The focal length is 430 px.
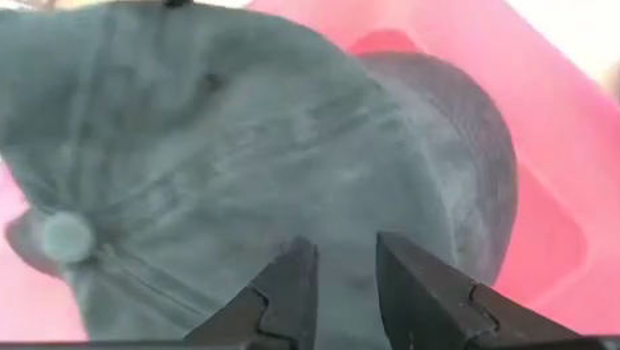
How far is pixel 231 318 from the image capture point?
2.50 inches

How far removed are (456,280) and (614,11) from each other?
23.9 cm

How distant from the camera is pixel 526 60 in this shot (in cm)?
23.3

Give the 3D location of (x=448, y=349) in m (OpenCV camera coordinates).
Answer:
(0.021, 0.026, 0.065)

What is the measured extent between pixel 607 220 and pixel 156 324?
20.3 cm

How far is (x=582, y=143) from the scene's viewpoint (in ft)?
0.707

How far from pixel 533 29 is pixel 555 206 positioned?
0.100m

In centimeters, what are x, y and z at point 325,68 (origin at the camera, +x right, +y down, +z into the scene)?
(0.5, -3.6, 14.6)

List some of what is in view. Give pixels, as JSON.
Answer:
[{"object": "cap", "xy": [313, 212]}]

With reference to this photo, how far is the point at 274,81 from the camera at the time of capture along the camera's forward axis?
145 millimetres

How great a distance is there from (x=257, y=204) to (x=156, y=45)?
0.059 meters

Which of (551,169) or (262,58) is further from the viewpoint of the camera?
(551,169)

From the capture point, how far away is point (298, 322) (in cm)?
6.4

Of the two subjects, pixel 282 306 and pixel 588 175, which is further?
pixel 588 175

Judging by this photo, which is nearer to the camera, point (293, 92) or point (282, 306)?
point (282, 306)

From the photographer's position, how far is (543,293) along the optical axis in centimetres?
19.8

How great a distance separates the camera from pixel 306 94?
0.144 meters

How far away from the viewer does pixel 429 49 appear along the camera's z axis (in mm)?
242
